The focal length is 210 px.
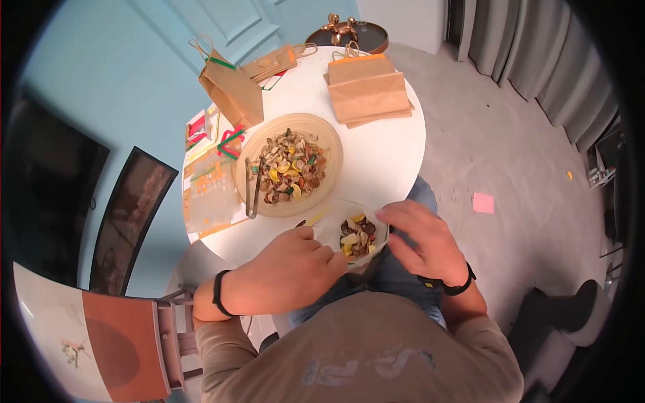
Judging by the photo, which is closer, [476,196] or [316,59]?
[316,59]

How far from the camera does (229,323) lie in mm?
313

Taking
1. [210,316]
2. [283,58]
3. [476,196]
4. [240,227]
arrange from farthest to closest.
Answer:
[476,196] → [283,58] → [240,227] → [210,316]

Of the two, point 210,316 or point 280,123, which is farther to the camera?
point 280,123

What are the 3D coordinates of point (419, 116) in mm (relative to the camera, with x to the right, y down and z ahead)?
(292, -223, 490)

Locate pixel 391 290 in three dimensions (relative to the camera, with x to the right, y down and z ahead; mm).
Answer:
(209, 257, 495)

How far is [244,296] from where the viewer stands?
20.9 cm

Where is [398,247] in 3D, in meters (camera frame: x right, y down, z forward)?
(0.113, 0.069, 0.257)

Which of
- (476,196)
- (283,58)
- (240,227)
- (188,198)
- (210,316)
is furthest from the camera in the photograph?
(476,196)

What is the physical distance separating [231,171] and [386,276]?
22.45 inches

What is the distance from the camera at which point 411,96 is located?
51.7 cm

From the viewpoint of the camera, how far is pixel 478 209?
861 millimetres

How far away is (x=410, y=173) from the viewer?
0.456 meters

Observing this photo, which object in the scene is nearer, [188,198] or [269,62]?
[188,198]

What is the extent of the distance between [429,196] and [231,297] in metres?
0.534

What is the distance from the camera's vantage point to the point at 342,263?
244 mm

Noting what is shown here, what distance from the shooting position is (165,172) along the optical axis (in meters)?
0.941

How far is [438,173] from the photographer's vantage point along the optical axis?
0.986 metres

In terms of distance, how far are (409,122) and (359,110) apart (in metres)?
0.141

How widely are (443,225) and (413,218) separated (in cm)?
4.4

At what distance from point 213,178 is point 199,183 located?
0.221ft

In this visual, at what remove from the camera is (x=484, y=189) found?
881 millimetres

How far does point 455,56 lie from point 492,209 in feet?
4.721
